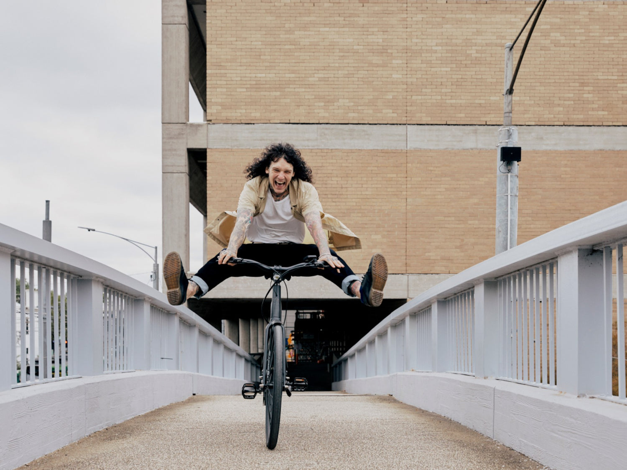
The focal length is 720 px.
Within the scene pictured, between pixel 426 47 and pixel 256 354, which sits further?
pixel 256 354

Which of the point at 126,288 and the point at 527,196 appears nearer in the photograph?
the point at 126,288

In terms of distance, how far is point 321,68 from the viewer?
22781 millimetres

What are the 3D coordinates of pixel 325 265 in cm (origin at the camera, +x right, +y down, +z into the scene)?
(9, 22, 530)

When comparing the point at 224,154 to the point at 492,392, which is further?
the point at 224,154

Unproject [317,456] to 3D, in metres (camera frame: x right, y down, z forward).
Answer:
(0.03, 1.43, 4.64)

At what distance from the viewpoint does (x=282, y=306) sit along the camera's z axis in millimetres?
5691

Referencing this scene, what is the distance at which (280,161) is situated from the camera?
569 centimetres

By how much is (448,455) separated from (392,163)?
1841 cm

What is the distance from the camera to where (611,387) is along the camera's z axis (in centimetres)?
396

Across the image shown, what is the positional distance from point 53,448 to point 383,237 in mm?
18384

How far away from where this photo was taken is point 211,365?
14.7m

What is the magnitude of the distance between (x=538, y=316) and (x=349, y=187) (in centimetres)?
1787

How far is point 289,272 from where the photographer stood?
17.3ft

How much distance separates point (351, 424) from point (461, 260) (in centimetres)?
1704

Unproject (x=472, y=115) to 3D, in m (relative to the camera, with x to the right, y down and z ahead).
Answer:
(5.05, -3.81, 22.84)

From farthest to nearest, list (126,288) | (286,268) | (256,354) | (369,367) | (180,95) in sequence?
(256,354) → (180,95) → (369,367) → (126,288) → (286,268)

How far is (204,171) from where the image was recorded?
28094 mm

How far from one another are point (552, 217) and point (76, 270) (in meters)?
19.6

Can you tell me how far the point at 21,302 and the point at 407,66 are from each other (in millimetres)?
19618

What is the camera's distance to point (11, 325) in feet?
14.3

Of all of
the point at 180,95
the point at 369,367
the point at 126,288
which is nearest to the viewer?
the point at 126,288

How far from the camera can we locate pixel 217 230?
6.28 metres
